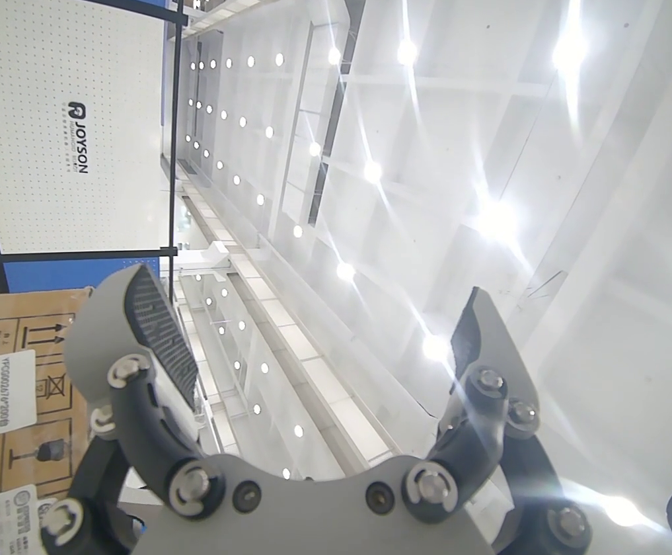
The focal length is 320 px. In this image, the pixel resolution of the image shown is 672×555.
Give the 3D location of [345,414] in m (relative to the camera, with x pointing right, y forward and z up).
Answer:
(0.191, 6.042, -2.612)

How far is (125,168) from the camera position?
6.255 ft

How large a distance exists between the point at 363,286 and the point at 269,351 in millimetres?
2887

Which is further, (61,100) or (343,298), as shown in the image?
(343,298)

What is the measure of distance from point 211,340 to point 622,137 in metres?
8.56

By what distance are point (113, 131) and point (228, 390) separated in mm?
7004

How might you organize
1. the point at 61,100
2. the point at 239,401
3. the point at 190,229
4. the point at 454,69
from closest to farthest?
the point at 61,100 → the point at 454,69 → the point at 239,401 → the point at 190,229

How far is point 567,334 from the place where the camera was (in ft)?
10.74

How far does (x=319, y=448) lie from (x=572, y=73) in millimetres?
6824

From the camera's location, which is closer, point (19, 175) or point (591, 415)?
point (19, 175)

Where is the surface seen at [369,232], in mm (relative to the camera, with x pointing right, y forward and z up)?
(571, 5406, 762)

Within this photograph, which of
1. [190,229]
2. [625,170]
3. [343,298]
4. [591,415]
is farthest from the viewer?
[190,229]

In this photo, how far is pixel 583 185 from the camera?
3.07 metres

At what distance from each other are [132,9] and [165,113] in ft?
1.92

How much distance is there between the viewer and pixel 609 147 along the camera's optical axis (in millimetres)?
2855

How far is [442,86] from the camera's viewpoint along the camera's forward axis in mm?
3927

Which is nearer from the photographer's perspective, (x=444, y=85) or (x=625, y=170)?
(x=625, y=170)

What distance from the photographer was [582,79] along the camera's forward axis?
9.483 feet

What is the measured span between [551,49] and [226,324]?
8.18m

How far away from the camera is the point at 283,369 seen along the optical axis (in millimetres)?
6933

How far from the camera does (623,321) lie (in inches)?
113.39

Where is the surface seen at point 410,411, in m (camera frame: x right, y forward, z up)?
(1.227, 5.280, -2.213)

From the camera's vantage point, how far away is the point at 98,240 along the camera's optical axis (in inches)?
79.60
